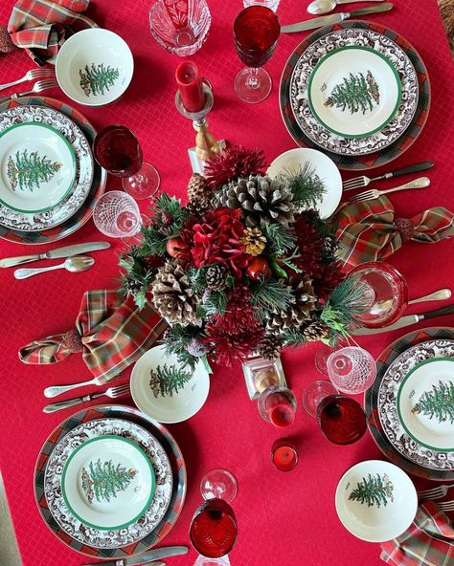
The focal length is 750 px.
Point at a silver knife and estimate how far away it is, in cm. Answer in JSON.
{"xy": [334, 18], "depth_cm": 153.7}
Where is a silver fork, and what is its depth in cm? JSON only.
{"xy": [87, 398], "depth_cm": 154.6}
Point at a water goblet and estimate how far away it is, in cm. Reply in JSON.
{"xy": [255, 51], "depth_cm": 139.2}
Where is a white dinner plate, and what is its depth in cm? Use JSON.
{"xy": [107, 483], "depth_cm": 153.3}
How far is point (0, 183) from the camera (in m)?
1.551
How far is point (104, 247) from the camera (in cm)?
155.5
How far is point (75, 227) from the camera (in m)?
1.545
